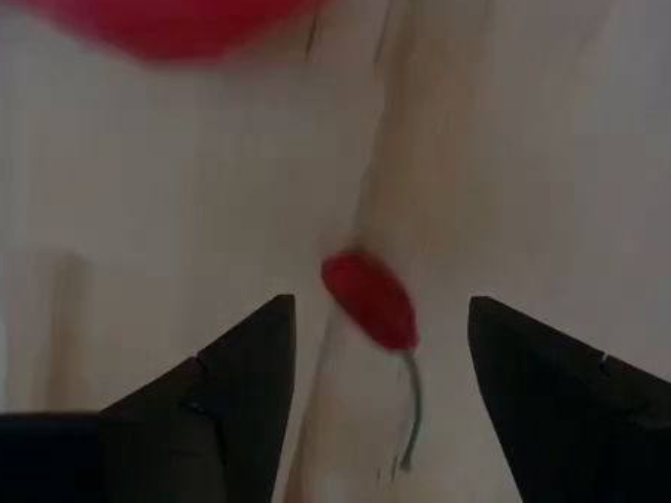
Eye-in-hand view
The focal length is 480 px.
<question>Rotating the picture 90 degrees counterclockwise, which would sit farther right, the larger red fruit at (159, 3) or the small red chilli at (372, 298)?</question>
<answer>the small red chilli</answer>
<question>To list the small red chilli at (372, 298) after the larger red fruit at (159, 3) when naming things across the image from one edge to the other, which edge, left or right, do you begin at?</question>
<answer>left</answer>
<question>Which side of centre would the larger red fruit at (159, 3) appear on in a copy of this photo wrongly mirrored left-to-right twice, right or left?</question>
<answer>left</answer>
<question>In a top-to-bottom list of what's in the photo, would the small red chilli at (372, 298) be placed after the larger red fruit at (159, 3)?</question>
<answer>yes</answer>
